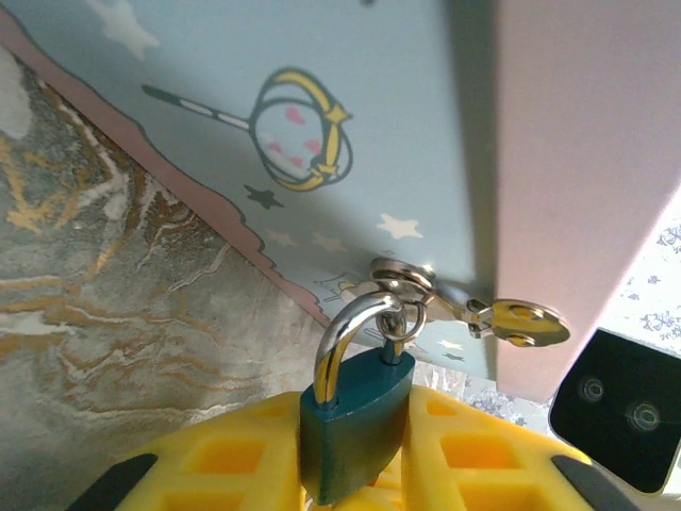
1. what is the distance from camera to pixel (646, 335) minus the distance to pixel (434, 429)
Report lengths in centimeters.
Roughly 45.3 cm.
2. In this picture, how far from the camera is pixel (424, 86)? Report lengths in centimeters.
Roughly 4.2 cm from the viewpoint.
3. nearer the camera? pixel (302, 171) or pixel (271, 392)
It looks like pixel (302, 171) is nearer.
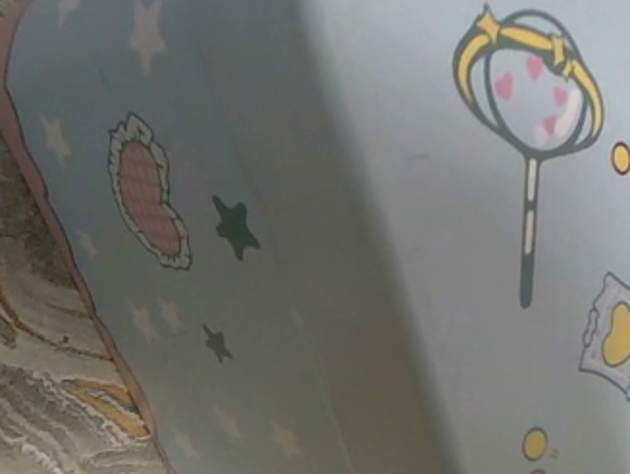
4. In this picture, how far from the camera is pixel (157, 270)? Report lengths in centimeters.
Roughly 8.9 cm from the viewpoint.
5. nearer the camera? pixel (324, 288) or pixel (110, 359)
It looks like pixel (324, 288) is nearer.
